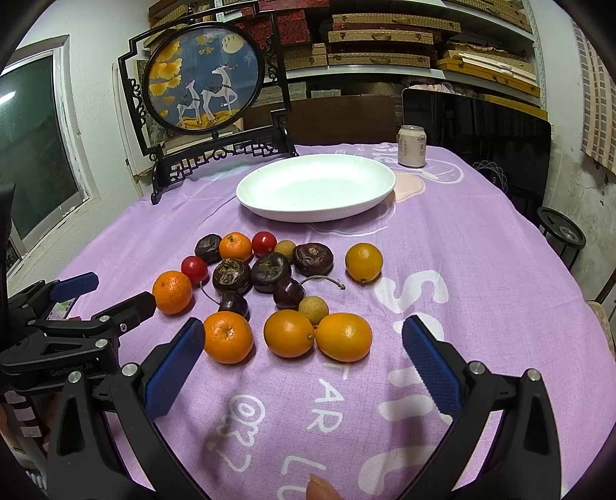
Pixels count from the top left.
Prompt: Tell me the distance between pixel (347, 104) and the mandarin at (228, 336). Report lengths in mm.
Response: It's about 1210 mm.

Prompt: depth check: pixel (244, 279) beyond the mandarin at (228, 336)? Write 1 for yes and 0 for no.
Response: 1

Prompt: What depth does the camera see pixel (139, 161) at, in mm?
Response: 1162 mm or so.

Prompt: Could you check if pixel (365, 87) is closer to the camera than 1500 mm? Write 1 for yes and 0 for no.
Response: 1

Prompt: How far is pixel (289, 112) from me, looking through this camera, in mm?
Response: It's roughly 532 mm from the lens.

Prompt: If I'm looking through this camera, how far away is pixel (420, 177), in mm?
Response: It's 403 mm away.

Prompt: Pixel (365, 87) and pixel (289, 112): distance, in mm?
Response: Best guess: 797 mm.

